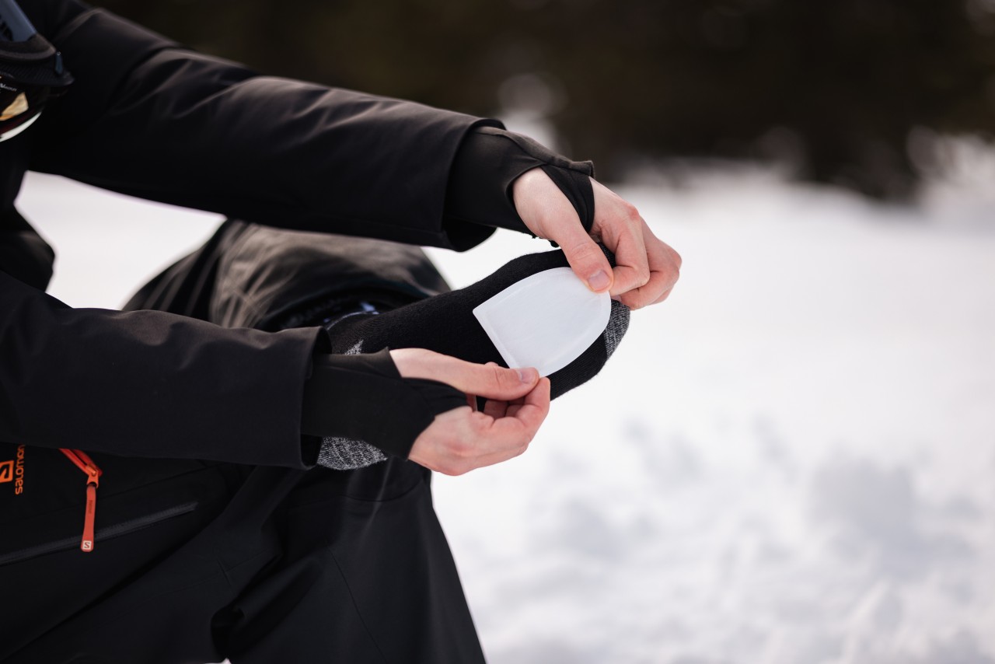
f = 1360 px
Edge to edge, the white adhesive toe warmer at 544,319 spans 2.5 in.
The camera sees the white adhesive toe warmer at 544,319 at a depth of 34.1 in.
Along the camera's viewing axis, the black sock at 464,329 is 34.1 in out.
